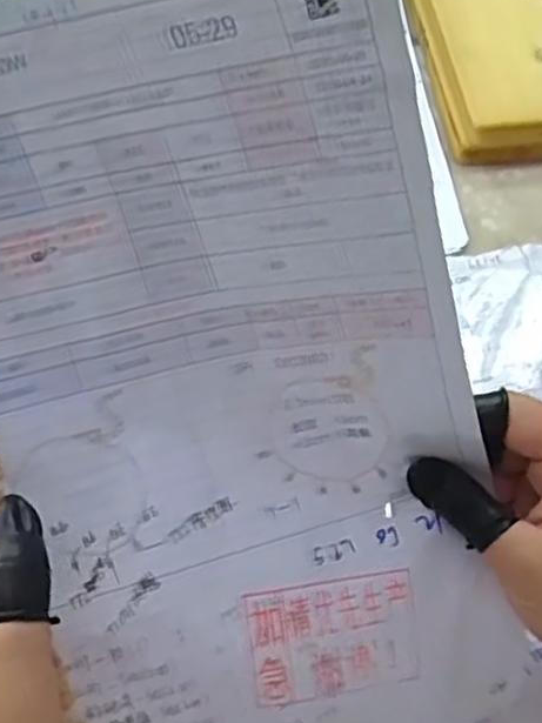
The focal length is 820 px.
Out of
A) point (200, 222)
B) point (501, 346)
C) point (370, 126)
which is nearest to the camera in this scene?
point (370, 126)

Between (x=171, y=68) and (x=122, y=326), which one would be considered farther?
(x=122, y=326)

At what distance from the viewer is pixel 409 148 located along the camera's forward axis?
24.2cm

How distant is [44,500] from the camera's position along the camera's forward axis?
298 millimetres

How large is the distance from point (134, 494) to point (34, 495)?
0.111 feet

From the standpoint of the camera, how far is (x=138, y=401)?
30.4 centimetres

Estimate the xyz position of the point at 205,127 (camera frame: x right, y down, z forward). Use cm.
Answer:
(-1.9, -7.1, 26.4)

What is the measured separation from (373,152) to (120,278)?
100mm

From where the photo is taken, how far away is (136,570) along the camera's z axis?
29.7 centimetres

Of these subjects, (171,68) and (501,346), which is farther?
(501,346)

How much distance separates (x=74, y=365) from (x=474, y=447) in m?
0.15

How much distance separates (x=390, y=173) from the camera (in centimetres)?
24.8

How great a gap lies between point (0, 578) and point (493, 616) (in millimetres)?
181

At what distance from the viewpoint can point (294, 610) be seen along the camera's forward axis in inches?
11.80

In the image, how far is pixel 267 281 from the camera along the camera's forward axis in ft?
0.93

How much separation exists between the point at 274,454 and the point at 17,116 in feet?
0.46

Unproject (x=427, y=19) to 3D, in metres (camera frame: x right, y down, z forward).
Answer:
(0.118, -0.254, 0.629)

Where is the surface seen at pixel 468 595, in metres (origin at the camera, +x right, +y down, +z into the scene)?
(0.076, 0.091, 0.307)

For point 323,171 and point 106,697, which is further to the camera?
point 106,697

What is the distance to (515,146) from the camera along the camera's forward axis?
557 mm

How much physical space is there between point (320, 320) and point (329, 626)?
0.11 m

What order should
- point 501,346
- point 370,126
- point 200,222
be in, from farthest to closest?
point 501,346 → point 200,222 → point 370,126

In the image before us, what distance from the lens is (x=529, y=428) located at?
28.7cm
